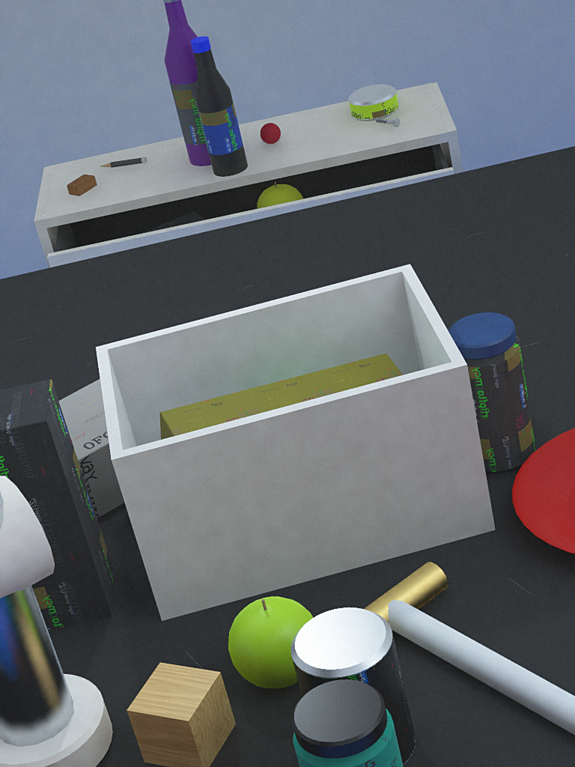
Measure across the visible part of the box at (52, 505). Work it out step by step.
Physical span ≈ 21.7 cm
Endpoints: (18, 386), (85, 621)
Span in pixels = √((85 - 18)² + (621 - 386)²) = 244 px
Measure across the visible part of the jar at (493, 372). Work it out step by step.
Physical span ≈ 14.5 cm
Endpoints: (478, 313), (518, 466)
Span in pixels = √((518 - 478)² + (466 - 313)²) = 158 px
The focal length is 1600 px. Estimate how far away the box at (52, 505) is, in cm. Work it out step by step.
Distance = focal length · physical span / span in pixels = 1600 · 21.7 / 244 = 142.3 cm
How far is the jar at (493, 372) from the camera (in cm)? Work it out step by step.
Distance = focal length · physical span / span in pixels = 1600 · 14.5 / 158 = 146.8 cm
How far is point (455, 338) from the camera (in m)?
1.409
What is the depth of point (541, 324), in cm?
167.4
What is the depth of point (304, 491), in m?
1.338
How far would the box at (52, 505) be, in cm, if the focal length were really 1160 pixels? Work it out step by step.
Distance = focal length · physical span / span in pixels = 1160 · 21.7 / 244 = 103.2 cm
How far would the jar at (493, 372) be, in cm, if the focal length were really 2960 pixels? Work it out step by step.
Distance = focal length · physical span / span in pixels = 2960 · 14.5 / 158 = 271.6 cm
